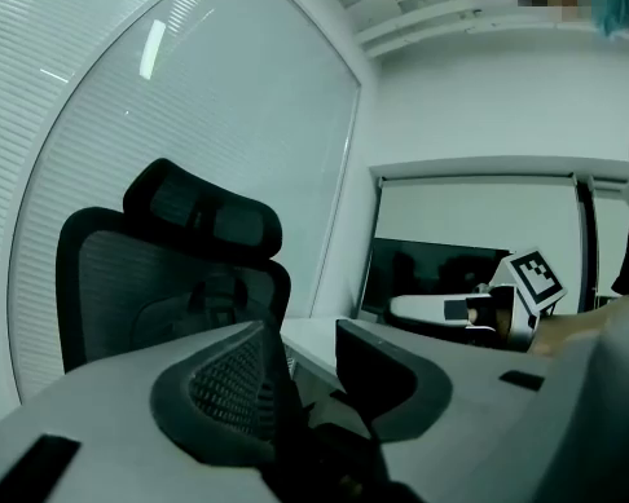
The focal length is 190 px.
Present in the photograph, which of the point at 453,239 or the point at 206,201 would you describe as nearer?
the point at 206,201

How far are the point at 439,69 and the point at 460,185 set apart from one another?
1086 millimetres

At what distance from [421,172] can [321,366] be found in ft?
4.344

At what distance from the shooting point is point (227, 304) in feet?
1.096

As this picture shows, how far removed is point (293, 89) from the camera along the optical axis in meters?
0.746

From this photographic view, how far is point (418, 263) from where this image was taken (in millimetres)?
851

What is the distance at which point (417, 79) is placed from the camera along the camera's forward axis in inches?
47.43

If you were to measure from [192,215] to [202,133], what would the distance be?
0.337 metres

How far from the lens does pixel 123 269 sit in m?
0.268

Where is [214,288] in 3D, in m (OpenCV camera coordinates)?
(-0.175, 0.069, 0.319)

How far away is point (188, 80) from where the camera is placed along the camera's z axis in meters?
0.410

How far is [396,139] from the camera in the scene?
1.249 metres

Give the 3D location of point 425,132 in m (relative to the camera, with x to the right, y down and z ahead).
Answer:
(0.786, -0.801, 1.123)

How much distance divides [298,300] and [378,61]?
226.6cm

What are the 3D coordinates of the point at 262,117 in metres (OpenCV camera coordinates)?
(-0.205, -0.539, 0.657)

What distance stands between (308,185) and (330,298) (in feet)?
2.187

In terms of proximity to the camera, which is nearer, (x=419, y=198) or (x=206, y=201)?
(x=206, y=201)

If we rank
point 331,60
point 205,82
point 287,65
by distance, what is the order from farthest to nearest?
1. point 331,60
2. point 287,65
3. point 205,82

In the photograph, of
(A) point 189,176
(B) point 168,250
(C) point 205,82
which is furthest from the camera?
(C) point 205,82

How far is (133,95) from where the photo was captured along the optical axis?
30.7 cm

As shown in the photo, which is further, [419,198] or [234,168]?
[419,198]

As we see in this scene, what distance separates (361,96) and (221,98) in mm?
1149

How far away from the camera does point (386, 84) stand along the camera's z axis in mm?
1380
